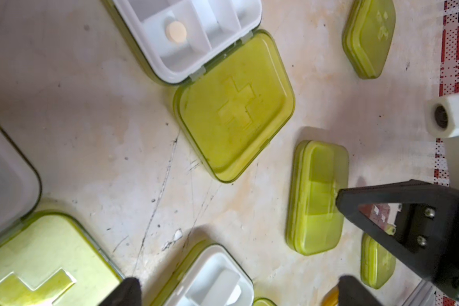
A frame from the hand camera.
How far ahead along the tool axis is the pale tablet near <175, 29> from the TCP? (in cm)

About 9.1 centimeters

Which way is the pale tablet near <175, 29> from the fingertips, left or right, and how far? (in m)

0.033 meters to the left

